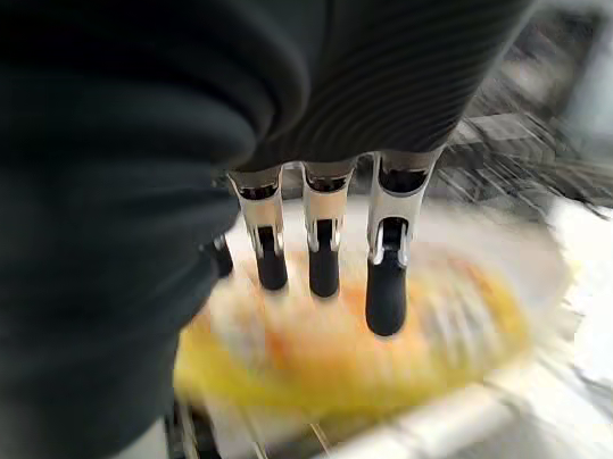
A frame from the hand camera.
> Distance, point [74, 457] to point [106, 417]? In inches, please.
0.5 in
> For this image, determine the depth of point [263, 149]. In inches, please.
3.6 in
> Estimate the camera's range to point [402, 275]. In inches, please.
5.3 in
